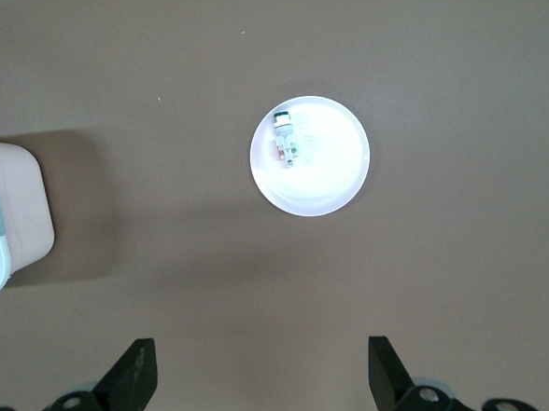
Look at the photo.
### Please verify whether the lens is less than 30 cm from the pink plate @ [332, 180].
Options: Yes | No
No

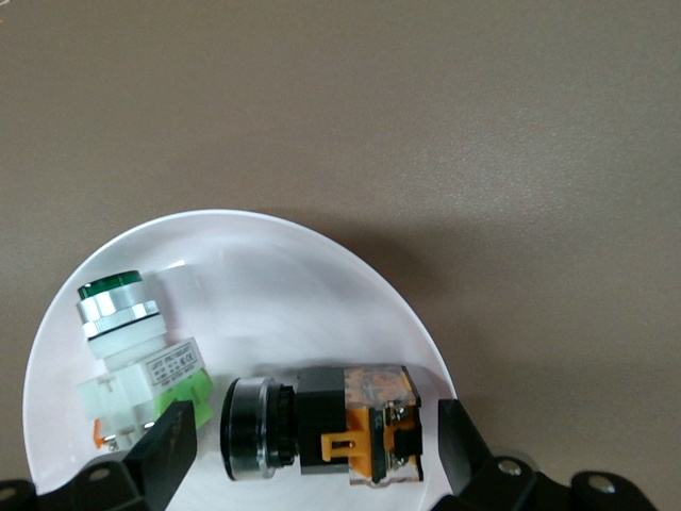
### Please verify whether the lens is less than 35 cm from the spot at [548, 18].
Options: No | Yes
Yes

